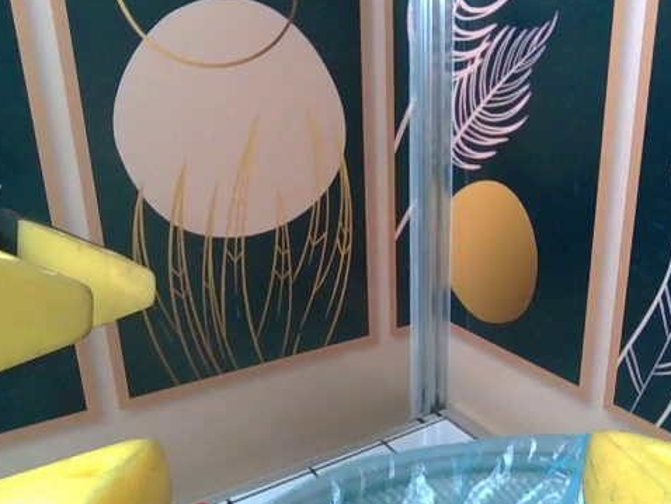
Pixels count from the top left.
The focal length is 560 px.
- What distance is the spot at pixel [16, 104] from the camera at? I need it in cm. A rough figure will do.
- 51 cm from the camera.
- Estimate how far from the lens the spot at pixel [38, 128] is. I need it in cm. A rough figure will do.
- Its depth is about 52 cm.
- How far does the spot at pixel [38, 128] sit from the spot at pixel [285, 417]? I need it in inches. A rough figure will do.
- approx 17 in
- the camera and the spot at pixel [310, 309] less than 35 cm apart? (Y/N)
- N.
